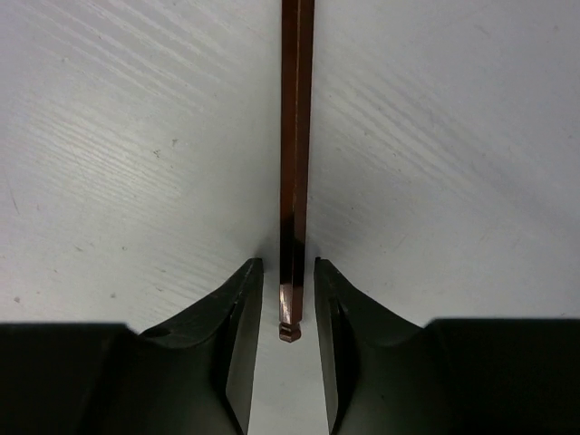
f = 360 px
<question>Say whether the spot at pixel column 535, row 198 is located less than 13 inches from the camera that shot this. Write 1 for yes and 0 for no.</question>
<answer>1</answer>
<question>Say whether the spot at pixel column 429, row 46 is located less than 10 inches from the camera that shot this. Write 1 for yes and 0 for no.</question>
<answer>1</answer>
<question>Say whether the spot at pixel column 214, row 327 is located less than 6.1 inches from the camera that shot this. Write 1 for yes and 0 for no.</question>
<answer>1</answer>
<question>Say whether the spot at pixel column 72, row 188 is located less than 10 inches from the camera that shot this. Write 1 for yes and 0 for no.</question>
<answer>1</answer>
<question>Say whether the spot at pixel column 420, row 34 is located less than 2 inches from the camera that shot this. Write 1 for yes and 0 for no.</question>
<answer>0</answer>
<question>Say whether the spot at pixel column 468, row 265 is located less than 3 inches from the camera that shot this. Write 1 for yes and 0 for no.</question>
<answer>0</answer>
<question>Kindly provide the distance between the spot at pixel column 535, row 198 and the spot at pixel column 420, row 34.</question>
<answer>roughly 3.3 inches</answer>
